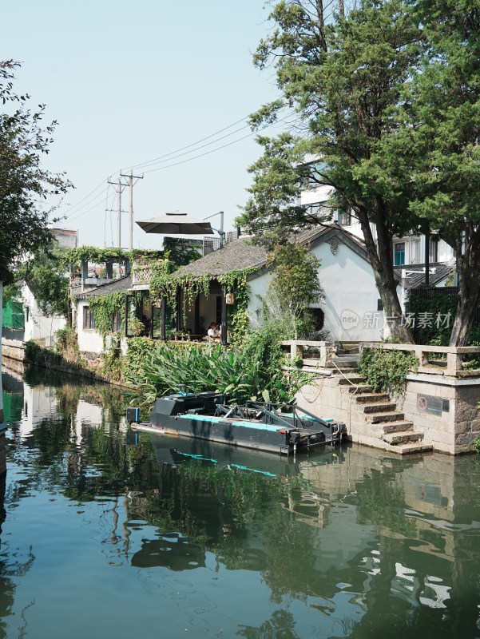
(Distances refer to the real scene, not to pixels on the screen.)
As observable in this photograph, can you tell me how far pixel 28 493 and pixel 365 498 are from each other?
660cm

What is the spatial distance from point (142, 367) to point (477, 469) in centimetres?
1357

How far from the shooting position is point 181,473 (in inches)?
554

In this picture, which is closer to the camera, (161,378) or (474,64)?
(474,64)

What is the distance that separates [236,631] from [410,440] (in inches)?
382

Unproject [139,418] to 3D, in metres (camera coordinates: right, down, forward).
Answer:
(-3.18, 3.11, 19.58)

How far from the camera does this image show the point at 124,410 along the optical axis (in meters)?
23.6

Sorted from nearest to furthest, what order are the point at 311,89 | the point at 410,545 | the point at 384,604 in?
the point at 384,604 < the point at 410,545 < the point at 311,89

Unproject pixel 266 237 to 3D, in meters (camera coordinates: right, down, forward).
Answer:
(0.80, -2.48, 18.81)

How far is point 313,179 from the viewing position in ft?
58.1

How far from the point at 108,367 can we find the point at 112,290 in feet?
20.5

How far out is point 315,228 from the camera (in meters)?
24.2

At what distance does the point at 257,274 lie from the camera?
22797 mm

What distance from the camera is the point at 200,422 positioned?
57.0 feet

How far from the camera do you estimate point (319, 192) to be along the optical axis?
1590 inches

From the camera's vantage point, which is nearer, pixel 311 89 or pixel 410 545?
pixel 410 545

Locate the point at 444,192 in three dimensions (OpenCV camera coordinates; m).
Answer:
(4.88, -3.04, 14.80)

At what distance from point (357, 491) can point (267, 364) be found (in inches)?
297

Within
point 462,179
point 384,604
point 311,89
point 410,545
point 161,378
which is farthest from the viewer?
point 161,378

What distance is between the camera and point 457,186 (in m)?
13.7

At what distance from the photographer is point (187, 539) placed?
9734mm

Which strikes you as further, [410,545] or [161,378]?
[161,378]

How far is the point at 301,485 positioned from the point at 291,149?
9119 millimetres
